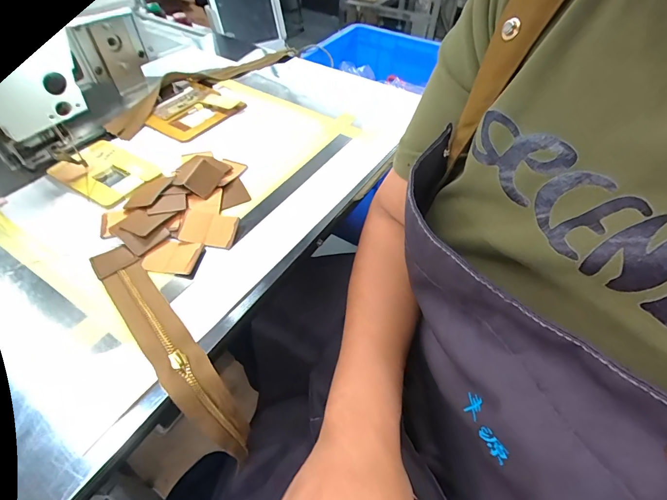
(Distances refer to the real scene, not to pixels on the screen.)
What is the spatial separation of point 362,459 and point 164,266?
225mm

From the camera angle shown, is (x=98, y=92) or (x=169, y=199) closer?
(x=169, y=199)

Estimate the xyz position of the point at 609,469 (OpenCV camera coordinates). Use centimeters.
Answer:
(10.7, 8.5, 13.3)

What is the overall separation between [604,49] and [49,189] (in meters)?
0.475

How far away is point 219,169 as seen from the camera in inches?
14.56

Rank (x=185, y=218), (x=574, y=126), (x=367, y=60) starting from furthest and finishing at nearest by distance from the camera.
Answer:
(x=367, y=60) > (x=185, y=218) > (x=574, y=126)

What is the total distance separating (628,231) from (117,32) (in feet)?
1.834

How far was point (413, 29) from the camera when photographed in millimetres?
2145

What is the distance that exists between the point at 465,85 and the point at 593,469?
227mm

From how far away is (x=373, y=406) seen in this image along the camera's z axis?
0.786 ft

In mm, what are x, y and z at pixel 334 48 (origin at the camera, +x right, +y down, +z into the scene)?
(3, -489, 836)

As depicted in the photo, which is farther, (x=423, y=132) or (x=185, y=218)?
(x=185, y=218)

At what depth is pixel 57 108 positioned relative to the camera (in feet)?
0.996

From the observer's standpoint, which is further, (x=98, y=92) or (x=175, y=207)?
(x=98, y=92)

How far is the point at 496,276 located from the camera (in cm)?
19.4

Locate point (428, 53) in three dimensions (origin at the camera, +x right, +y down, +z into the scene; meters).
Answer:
(0.238, -0.495, 0.868)

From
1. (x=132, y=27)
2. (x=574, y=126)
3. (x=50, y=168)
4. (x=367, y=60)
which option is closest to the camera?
(x=574, y=126)

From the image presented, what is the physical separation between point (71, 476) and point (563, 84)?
0.351 m

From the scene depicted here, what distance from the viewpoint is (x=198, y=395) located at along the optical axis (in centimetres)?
25.9

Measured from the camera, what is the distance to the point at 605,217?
0.495 ft

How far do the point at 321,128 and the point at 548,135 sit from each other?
31.2cm

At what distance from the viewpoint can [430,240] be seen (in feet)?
0.602

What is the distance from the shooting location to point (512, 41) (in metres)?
0.191
